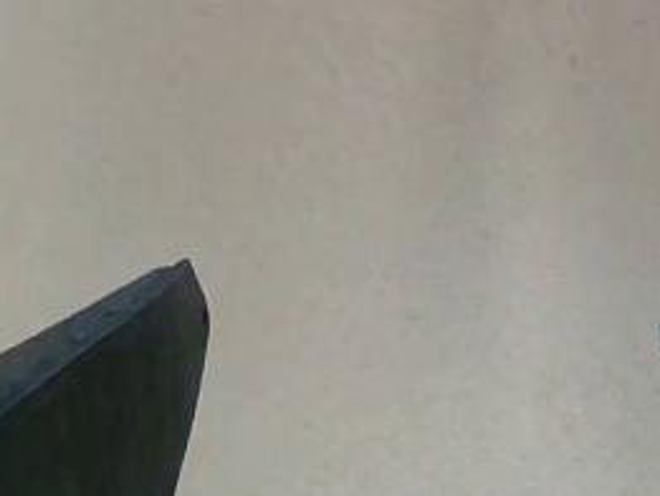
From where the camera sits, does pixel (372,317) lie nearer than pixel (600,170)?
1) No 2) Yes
1

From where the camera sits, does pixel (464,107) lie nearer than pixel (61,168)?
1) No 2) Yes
2

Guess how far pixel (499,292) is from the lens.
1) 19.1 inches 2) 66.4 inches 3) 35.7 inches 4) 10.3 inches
4

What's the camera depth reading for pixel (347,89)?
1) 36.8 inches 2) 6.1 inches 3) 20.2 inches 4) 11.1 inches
4

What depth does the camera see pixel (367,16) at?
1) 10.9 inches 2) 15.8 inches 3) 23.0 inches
1

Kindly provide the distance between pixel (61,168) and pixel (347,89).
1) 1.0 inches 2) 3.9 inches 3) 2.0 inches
2

